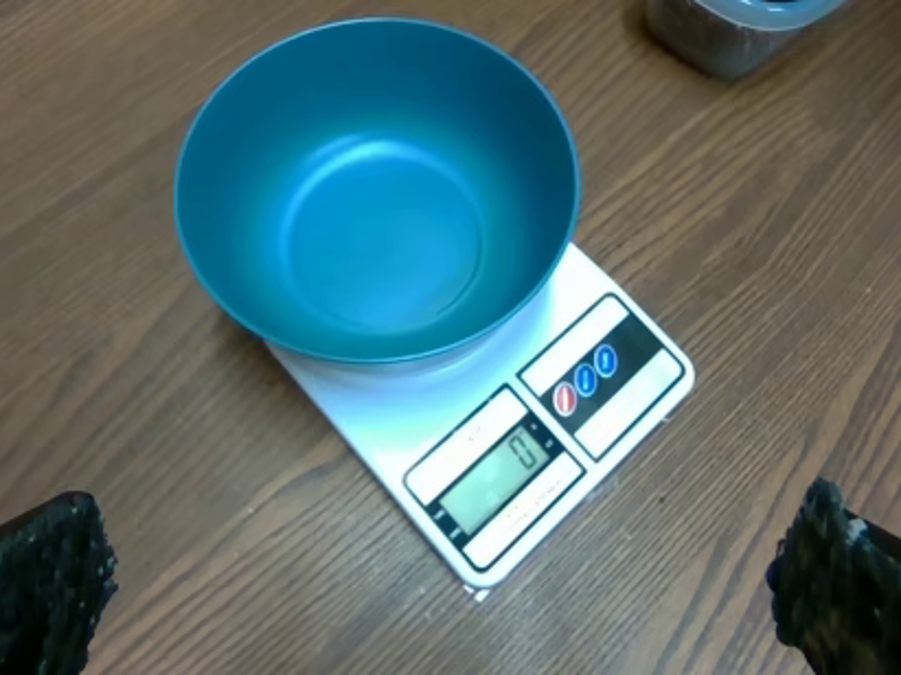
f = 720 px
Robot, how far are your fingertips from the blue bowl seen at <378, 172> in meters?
0.291

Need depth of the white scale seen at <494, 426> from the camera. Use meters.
0.333

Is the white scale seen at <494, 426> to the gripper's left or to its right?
right

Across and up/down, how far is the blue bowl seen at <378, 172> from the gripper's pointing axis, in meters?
left: 0.041; down: 0.039

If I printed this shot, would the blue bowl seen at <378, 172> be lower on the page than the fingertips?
no

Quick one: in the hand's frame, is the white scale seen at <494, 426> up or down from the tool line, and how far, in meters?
down: 0.135

